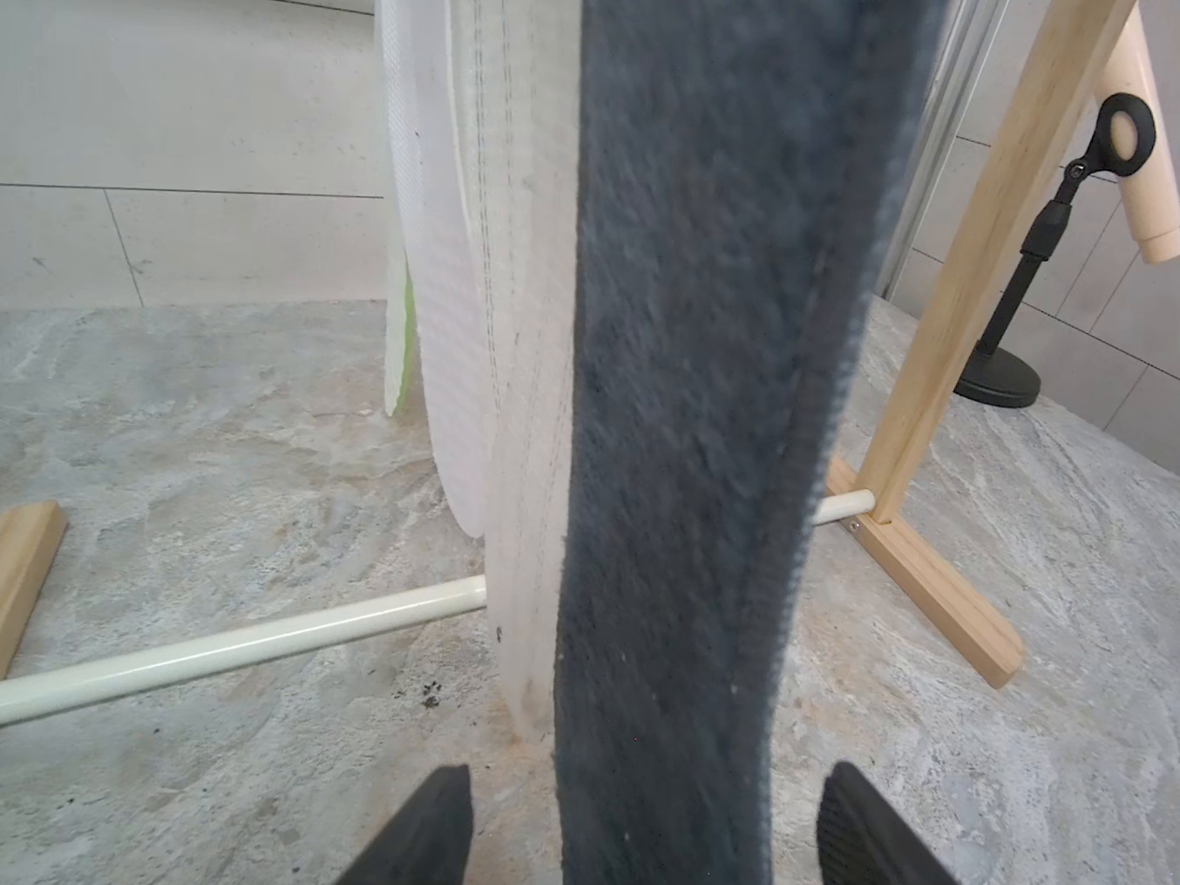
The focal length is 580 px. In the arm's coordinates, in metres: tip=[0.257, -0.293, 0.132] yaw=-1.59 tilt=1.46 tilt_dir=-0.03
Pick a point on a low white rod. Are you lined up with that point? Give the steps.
Low white rod: pixel (10, 700)
Where the gripper would land if lowered vertically: below the picture
Error right in the picture ≈ -0.195 m
Error up in the picture ≈ 0.065 m
Picture right, in the arm's axes = (cos(yaw), sin(yaw)) = (cos(-1.59), sin(-1.59)) = (-0.019, -1.000)
Picture up, in the arm's axes = (-sin(yaw), cos(yaw)) = (1.000, -0.019)
Move = error right × picture right + error up × picture up = -0.195 × (-0.019, -1.000) + 0.065 × (1.000, -0.019) = (0.069, 0.194) m
New position = tip + move = (0.257, -0.293) + (0.069, 0.194) = (0.326, -0.099) m
Length of the move = √(0.069² + 0.194²) = 0.206 m
Lined up (within 0.02 m)? 0.206 ≥ 0.02, so no
